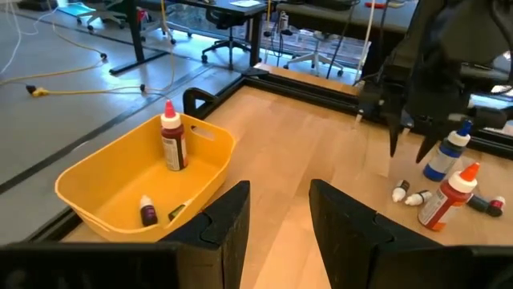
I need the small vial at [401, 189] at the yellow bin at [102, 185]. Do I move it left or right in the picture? Left
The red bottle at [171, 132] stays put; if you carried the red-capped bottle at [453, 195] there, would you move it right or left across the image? Left
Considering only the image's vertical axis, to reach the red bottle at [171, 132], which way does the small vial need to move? Up
